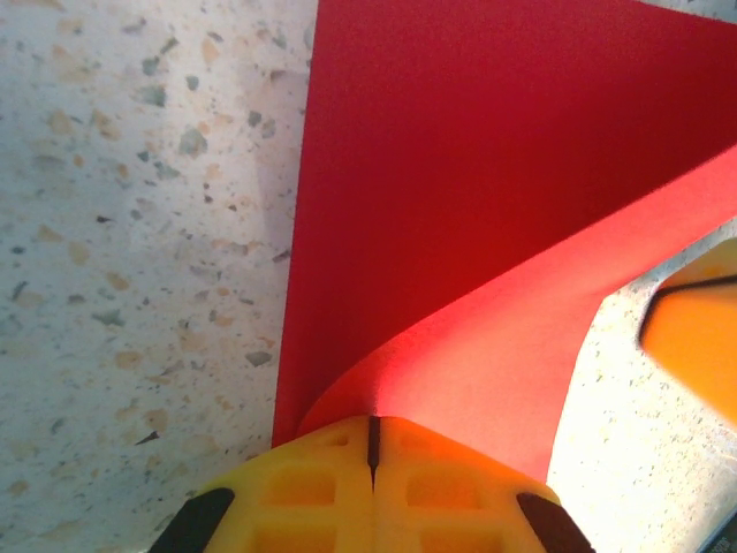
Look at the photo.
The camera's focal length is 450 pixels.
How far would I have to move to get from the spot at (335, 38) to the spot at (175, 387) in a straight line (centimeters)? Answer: Approx. 5.7 centimeters.
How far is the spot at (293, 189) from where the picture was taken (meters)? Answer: Approx. 0.069 meters.
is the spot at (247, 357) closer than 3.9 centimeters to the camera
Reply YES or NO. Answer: NO.
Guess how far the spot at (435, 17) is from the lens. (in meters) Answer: Approx. 0.067 meters.
